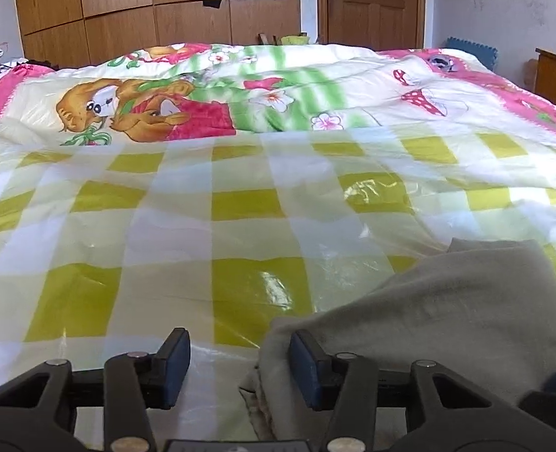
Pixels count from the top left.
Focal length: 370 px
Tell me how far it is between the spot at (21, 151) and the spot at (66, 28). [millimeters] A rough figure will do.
1930 millimeters

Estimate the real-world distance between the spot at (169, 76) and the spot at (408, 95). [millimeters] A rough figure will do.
526 millimeters

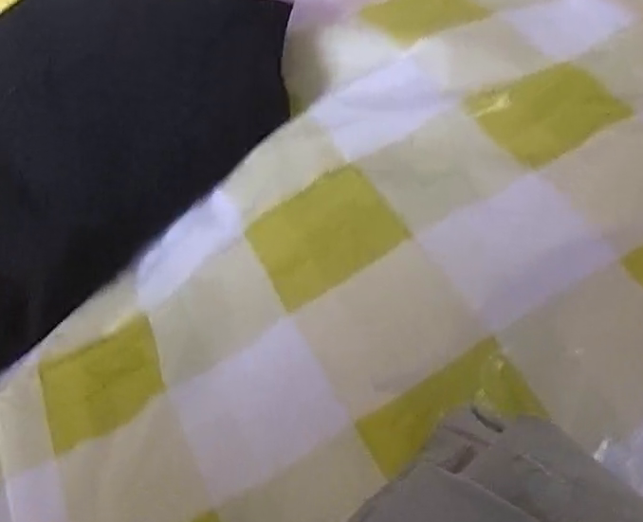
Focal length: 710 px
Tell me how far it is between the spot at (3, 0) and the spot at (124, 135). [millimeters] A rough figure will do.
310 millimeters

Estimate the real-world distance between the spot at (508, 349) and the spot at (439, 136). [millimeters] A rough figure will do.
114 millimeters

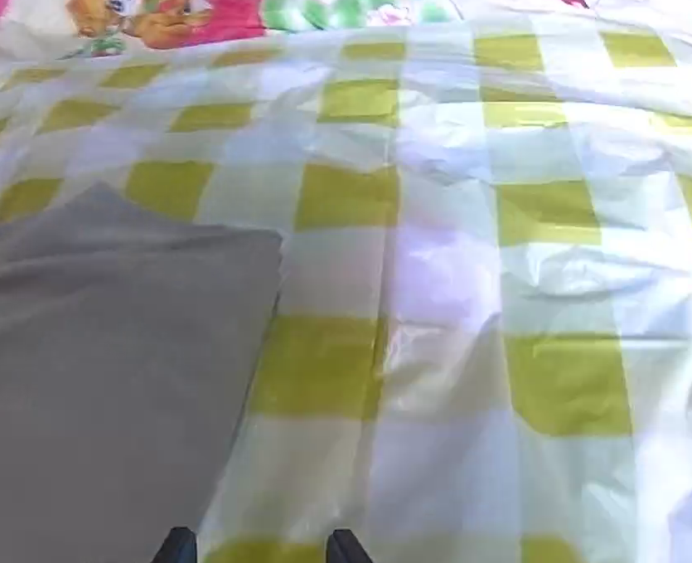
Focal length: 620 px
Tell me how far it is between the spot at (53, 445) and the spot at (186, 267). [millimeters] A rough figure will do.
111 millimeters

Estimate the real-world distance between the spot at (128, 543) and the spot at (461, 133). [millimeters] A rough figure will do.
309 millimeters

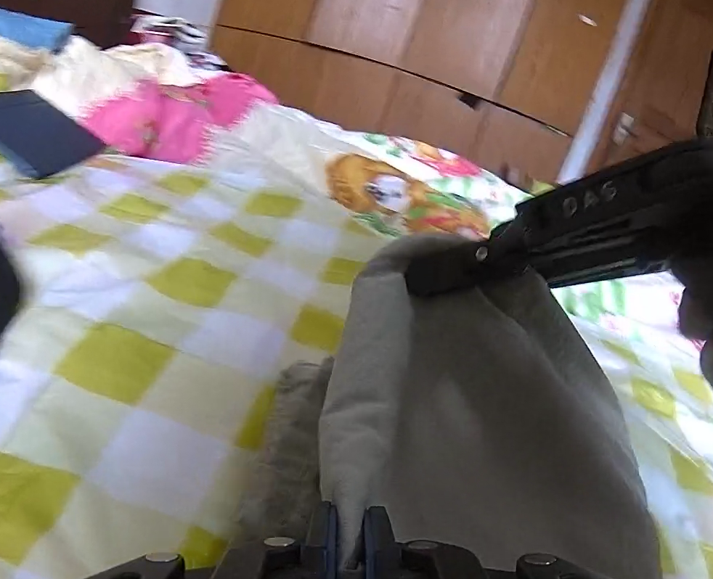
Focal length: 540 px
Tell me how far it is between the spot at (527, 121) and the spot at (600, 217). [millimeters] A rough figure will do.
2296 millimeters

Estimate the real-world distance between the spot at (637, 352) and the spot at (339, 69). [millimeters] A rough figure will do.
1983 millimeters

